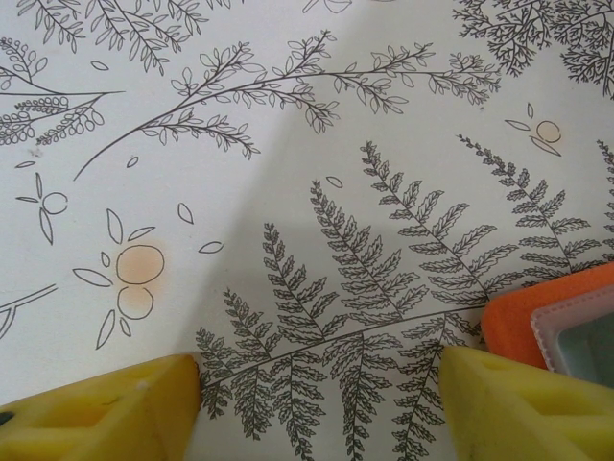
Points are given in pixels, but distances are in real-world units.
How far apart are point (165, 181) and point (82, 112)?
3.4 centimetres

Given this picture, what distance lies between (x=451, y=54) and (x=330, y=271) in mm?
80

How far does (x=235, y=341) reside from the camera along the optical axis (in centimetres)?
9.7

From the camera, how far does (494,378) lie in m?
0.072

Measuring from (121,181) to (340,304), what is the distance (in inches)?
2.77

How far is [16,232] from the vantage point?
10.1 centimetres

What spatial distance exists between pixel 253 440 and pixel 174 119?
0.297ft

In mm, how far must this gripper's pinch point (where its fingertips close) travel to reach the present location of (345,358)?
8

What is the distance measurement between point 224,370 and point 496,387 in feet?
0.206

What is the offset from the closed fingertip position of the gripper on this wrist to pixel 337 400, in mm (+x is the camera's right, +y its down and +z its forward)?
(5, 9, 1)

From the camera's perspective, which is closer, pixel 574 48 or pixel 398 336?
pixel 398 336

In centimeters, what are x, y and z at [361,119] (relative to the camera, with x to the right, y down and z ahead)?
(1.5, -3.3, 11.2)

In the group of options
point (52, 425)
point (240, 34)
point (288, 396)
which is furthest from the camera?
point (240, 34)

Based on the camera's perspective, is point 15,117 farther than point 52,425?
Yes

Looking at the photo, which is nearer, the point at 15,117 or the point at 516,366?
the point at 516,366

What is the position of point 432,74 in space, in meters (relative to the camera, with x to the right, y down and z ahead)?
(0.038, -0.049, 0.116)

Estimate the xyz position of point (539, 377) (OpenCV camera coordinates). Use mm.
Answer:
(45, 29, 73)

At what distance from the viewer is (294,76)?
114mm

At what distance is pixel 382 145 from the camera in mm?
111

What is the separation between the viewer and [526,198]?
4.27 inches

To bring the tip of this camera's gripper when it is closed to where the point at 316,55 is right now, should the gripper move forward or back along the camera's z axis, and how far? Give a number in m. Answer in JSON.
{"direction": "forward", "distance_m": 0.023}

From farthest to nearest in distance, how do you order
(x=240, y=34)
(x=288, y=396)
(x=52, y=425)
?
(x=240, y=34) → (x=288, y=396) → (x=52, y=425)

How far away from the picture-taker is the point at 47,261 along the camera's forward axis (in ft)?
0.328

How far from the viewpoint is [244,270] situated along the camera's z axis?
101mm

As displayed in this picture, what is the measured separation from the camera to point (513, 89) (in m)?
0.116

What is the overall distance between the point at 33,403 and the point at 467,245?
10.6 cm

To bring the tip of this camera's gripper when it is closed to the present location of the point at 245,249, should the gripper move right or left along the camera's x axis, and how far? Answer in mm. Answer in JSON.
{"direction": "left", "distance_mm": 20}
